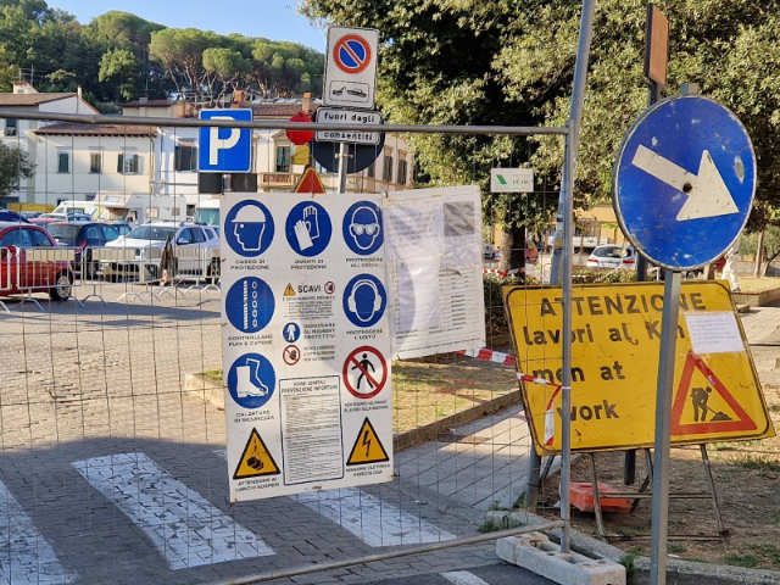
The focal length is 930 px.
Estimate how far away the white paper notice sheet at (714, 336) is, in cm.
619.1
